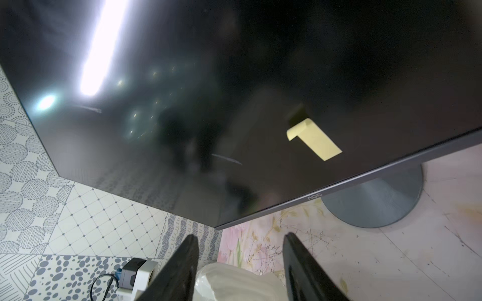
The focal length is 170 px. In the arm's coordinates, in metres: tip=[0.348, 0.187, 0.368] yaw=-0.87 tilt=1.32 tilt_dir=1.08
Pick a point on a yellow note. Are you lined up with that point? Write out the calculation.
Yellow note: pixel (305, 130)
Spot straight below the gripper: (434, 274)
Offset right in the image ≈ 0.028 m (as if seen from straight overhead; perspective puts the point's pixel left of the landing spot)
Offset up in the image ≈ 0.089 m
Image right, in the arm's axes = (cos(yaw), sin(yaw)) = (cos(-0.87), sin(-0.87)) = (0.645, -0.764)
Image up, in the arm's axes = (-sin(yaw), cos(yaw)) = (0.764, 0.645)
Move = offset right × image right + offset up × image up = 0.028 × (0.645, -0.764) + 0.089 × (0.764, 0.645) = (0.086, 0.036) m
Goal = tip + move = (0.348, 0.187) + (0.086, 0.036) = (0.434, 0.223) m
Length of the move = √(0.086² + 0.036²) = 0.093 m
Lined up (within 0.02 m)? 0.093 ≥ 0.02, so no
